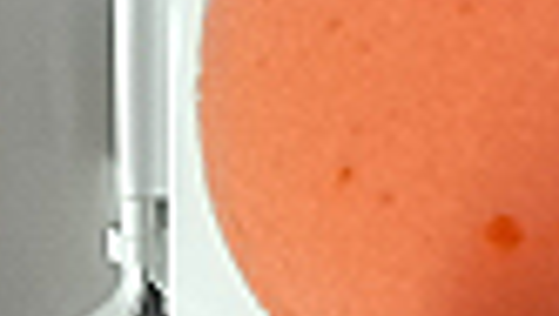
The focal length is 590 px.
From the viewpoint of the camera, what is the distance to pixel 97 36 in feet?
1.069

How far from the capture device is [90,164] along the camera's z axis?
13.26 inches

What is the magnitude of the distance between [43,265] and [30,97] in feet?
0.295

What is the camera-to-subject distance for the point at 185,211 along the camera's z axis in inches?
12.63

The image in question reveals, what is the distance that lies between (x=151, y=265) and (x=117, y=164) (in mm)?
61

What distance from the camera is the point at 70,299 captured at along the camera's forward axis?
342 millimetres

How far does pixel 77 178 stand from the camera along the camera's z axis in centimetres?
33.4

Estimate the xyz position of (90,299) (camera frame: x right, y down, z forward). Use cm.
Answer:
(-10.5, 8.0, 34.8)

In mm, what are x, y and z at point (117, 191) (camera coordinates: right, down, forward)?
(-88, 19, 341)

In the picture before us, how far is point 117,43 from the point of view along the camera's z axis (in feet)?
1.053

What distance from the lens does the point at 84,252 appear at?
343 millimetres

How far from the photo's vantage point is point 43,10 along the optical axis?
31.3 cm

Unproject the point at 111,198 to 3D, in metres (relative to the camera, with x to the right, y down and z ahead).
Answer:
(-0.093, 0.023, 0.345)

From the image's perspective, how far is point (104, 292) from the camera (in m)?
0.351
